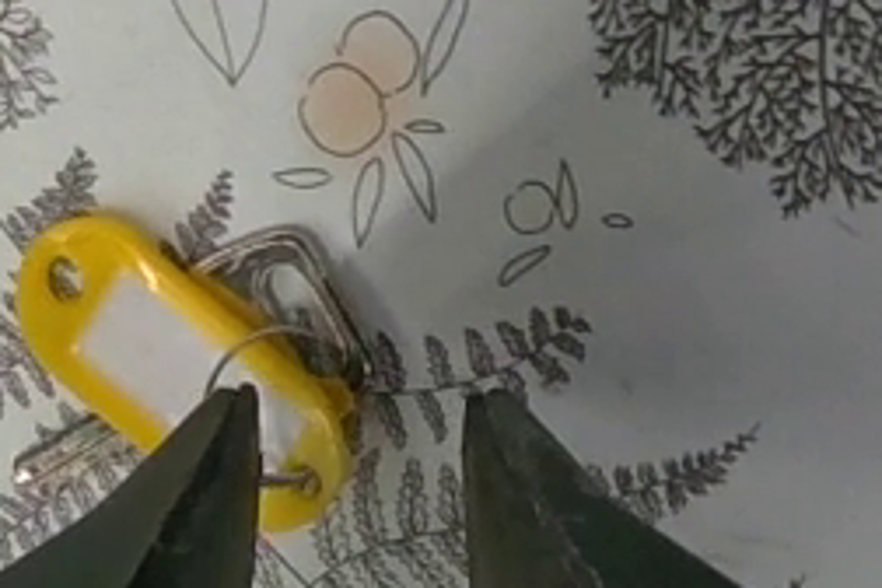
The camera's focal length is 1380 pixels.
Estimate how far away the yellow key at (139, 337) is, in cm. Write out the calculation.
Real span ≈ 4.9 cm
Opposite edges: (26, 259), (342, 478)
Span in pixels = √((342 − 26)² + (478 − 259)²) = 384 px
Distance from the camera = focal length × real span / span in pixels = 1380 × 4.9 / 384 = 17.6 cm
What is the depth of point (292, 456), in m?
0.162
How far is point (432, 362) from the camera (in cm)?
16.1
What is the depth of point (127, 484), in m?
0.115
